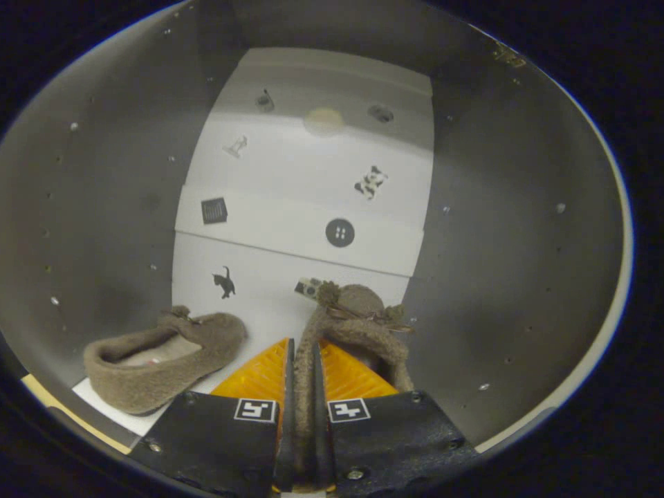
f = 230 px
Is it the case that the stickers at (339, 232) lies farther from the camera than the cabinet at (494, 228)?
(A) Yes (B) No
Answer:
A
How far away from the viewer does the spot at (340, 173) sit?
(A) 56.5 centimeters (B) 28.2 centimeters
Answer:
B
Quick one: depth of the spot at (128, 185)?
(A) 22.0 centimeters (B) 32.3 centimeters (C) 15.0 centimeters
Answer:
C
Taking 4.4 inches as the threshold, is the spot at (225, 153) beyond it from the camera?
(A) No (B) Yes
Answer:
B
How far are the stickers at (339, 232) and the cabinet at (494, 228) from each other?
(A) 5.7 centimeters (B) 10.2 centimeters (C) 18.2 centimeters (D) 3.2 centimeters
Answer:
C
